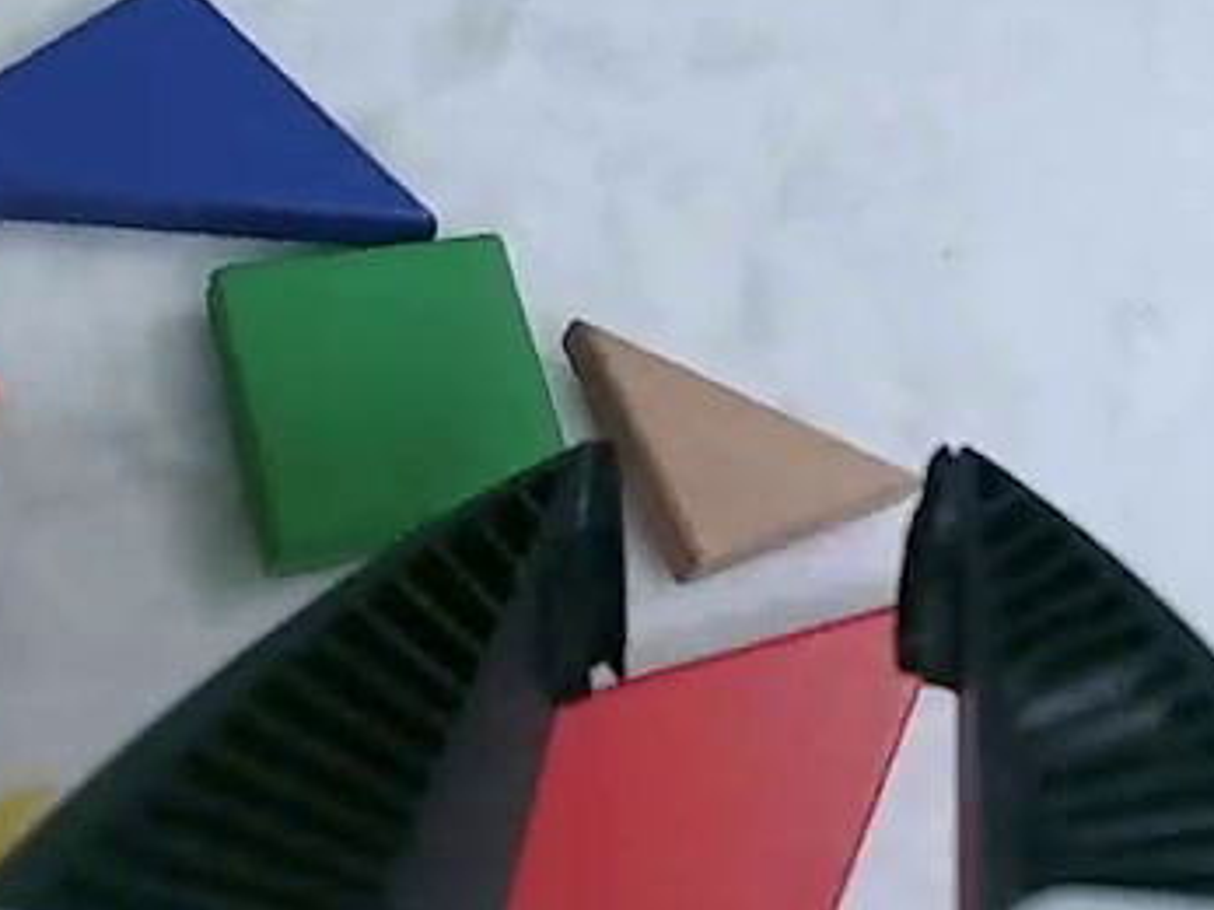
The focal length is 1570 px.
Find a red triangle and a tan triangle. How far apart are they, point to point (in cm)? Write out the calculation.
Red triangle: pixel (694, 820), depth ≈ 16.9 cm
Tan triangle: pixel (729, 446), depth ≈ 18.4 cm
Offset across the image ≈ 3.8 cm
Depth offset = 18.4 − 16.9 = 1.5 cm
Straight-line distance = √(offset across the image² + depth offset²) = √(3.8² + 1.5²) = 4.1 cm
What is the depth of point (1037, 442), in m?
0.201
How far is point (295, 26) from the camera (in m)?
0.197
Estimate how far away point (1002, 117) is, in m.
0.223
